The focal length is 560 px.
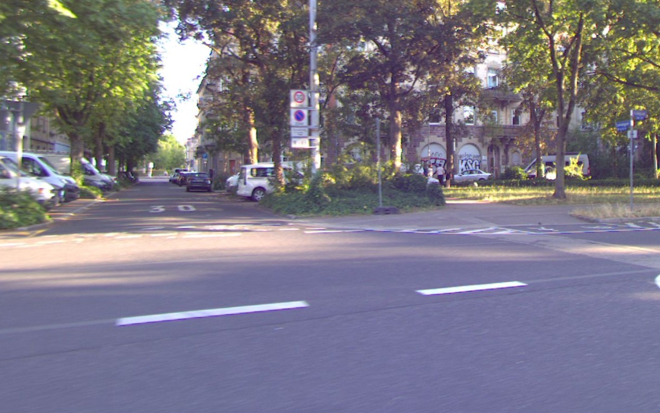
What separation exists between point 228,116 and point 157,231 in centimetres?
1836

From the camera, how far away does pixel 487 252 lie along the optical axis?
33.0 ft

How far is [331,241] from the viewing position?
12.2 meters

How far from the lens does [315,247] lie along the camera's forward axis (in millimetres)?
11008

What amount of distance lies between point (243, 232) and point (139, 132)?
51551mm

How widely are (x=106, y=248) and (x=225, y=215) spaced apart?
805 cm

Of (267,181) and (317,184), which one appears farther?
(267,181)

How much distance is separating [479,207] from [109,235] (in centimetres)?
1168

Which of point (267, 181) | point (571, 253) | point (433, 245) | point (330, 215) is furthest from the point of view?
point (267, 181)

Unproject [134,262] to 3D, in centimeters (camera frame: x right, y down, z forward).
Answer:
(-314, 86, 993)

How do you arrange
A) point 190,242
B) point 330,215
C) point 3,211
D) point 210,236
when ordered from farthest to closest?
1. point 330,215
2. point 3,211
3. point 210,236
4. point 190,242

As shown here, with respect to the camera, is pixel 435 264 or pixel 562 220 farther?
pixel 562 220

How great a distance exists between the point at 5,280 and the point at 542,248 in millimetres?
8622

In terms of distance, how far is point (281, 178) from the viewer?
24.2 meters

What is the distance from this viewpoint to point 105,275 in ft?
28.9

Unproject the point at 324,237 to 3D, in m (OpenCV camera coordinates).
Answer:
(-0.10, 0.67, 12.89)

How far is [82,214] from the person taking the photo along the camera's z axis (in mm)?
21716

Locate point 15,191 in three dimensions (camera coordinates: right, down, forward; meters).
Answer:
(-8.58, -0.46, 17.16)

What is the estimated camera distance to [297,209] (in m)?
18.9

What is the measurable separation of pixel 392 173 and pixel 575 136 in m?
35.0

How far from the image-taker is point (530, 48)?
2016cm

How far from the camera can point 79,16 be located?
16325 mm

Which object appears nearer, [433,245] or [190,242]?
[433,245]
